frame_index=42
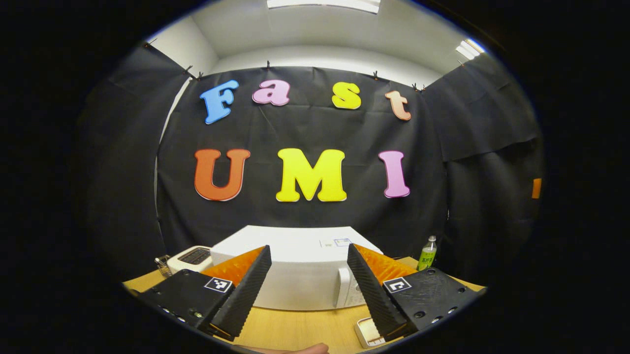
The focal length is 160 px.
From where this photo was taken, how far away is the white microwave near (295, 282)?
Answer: 266 millimeters
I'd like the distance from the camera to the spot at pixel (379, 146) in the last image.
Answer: 777 millimeters
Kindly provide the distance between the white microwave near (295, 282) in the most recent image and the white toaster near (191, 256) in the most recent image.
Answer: 320 millimeters
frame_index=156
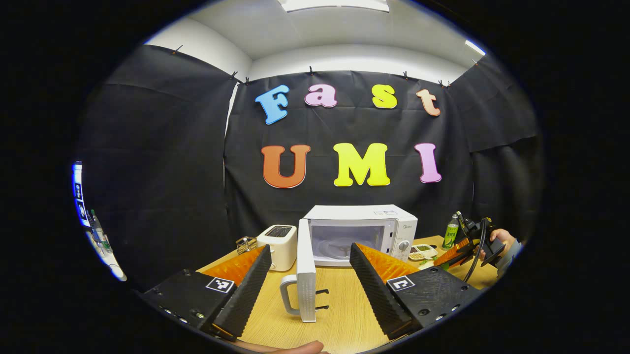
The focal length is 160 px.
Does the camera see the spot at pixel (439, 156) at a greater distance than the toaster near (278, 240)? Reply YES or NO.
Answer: YES
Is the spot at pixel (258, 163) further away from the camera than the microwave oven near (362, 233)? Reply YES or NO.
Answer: YES
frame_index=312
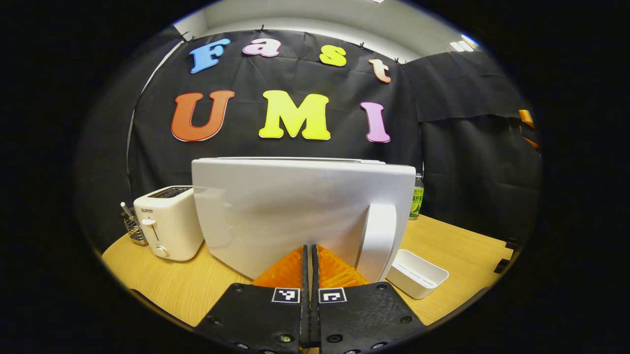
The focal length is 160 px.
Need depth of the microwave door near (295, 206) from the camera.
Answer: 143 millimeters
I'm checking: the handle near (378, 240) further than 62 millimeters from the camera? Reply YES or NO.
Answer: YES
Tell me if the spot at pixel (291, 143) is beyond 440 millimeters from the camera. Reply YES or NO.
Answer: YES
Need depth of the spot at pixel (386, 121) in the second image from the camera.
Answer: 863 millimeters
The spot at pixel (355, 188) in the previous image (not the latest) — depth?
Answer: 866 millimeters
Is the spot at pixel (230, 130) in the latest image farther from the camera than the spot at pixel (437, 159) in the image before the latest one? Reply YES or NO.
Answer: NO
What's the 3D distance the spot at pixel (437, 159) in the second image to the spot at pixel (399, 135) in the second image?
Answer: 311 millimeters
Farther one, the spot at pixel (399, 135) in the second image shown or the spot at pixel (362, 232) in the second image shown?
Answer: the spot at pixel (399, 135) in the second image shown
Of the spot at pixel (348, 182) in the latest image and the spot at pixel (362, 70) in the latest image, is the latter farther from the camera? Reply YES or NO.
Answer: YES
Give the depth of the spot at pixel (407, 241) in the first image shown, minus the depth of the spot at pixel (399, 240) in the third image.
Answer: 571 millimeters
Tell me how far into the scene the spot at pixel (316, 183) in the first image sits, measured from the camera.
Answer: 724 millimeters
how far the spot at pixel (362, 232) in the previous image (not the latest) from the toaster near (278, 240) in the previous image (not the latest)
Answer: 307 millimeters
